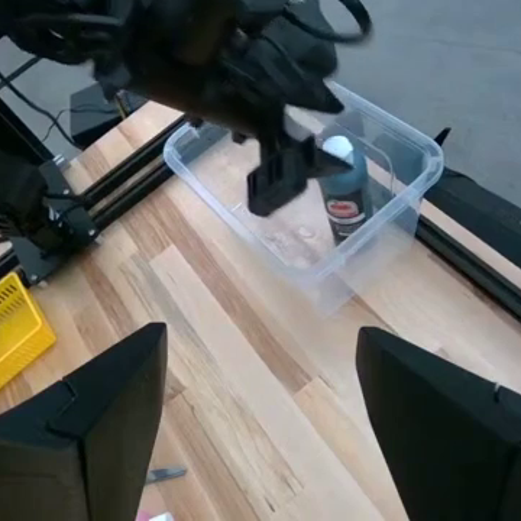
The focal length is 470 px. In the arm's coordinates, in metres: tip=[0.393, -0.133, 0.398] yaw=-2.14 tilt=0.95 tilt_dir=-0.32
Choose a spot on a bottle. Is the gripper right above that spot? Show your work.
Bottle: at (342, 190)
Spot straight below the gripper: (373, 501)
Offset right in the picture ≈ 0.020 m (measured in the arm's xy plane; from this camera angle, the point appears left of the landing spot)
Offset up in the picture ≈ 0.262 m
Picture right, in the arm's axes = (cos(yaw), sin(yaw)) = (cos(-2.14), sin(-2.14)) = (-0.539, -0.842)
Picture up, in the arm's axes = (-sin(yaw), cos(yaw)) = (0.842, -0.539)
Move = offset right * picture right + offset up * picture up = 0.020 * (-0.539, -0.842) + 0.262 * (0.842, -0.539) = (0.210, -0.158) m
Target = tip + move = (0.393, -0.133) + (0.210, -0.158) = (0.603, -0.291) m
Length of the move = sqrt(0.210^2 + (-0.158)^2) = 0.263 m
Lined up (within 0.02 m)? 0.263 >= 0.02, so no
